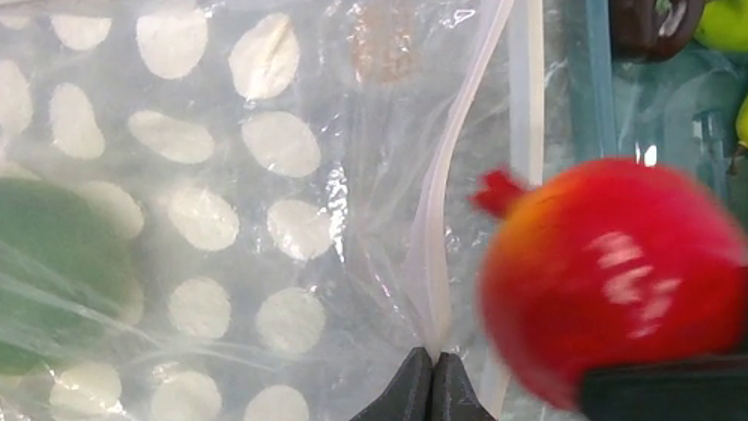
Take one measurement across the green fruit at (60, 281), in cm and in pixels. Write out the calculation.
Real span ≈ 8.0 cm
Edges: (60, 187), (60, 366)
Span in pixels = 366 − 187 = 179 px
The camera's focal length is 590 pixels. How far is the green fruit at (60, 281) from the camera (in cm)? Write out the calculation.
Depth = focal length × real span ÷ span in pixels = 590 × 8.0 ÷ 179 = 26.4 cm
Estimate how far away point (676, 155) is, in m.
0.369
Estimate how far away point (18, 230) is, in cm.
25.2
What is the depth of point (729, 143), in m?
0.382
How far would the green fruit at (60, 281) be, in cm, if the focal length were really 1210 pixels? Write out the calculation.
Depth = focal length × real span ÷ span in pixels = 1210 × 8.0 ÷ 179 = 54.1 cm
